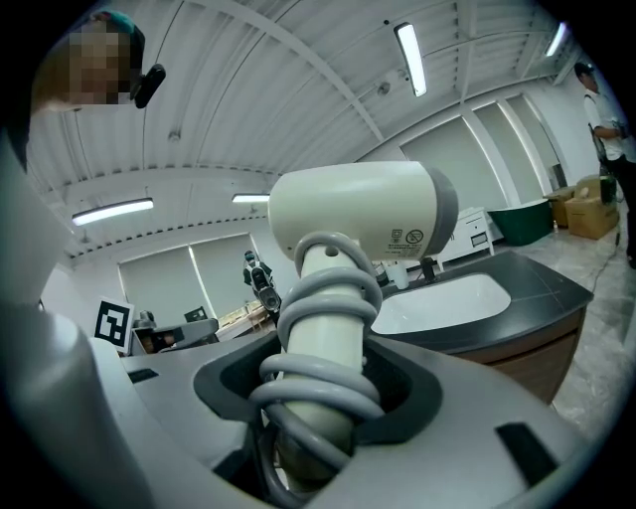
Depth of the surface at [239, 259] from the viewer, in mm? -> 3866 mm
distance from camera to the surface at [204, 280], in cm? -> 307.9 cm
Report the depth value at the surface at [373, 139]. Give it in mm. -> 2515 mm
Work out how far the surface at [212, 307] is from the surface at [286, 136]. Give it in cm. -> 383.8 cm
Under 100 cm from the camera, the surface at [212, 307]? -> nope
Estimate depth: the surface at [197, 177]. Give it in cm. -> 159.7 cm
